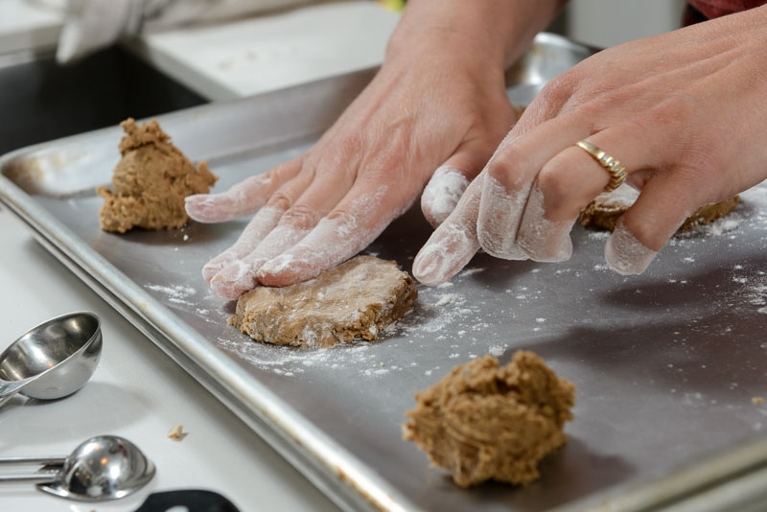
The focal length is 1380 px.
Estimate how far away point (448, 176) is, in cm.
54.8
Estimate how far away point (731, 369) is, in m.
0.439
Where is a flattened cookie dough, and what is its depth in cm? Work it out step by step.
Position in the image: (328, 306)
Edge pixels: (230, 323), (414, 287)
Size in the image = √((414 - 230)² + (323 - 287)²) = 187 px
Real size ≈ 6.6 cm
Depth = focal length × real size / size in the image = 1380 × 6.6 / 187 = 48.7 cm
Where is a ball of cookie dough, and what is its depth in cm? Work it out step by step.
Position in the image: (493, 420)
Edge pixels: (406, 439), (573, 399)
Size in the image = √((573 - 406)² + (439 - 399)²) = 172 px
Real size ≈ 4.9 cm
Depth = focal length × real size / size in the image = 1380 × 4.9 / 172 = 39.3 cm
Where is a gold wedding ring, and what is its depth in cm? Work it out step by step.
Position in the image: (606, 164)
Edge pixels: (583, 140), (622, 182)
Size in the image = √((622 - 583)² + (182 - 140)²) = 57 px
Real size ≈ 1.8 cm
Depth = focal length × real size / size in the image = 1380 × 1.8 / 57 = 43.6 cm
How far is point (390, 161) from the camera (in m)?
0.564
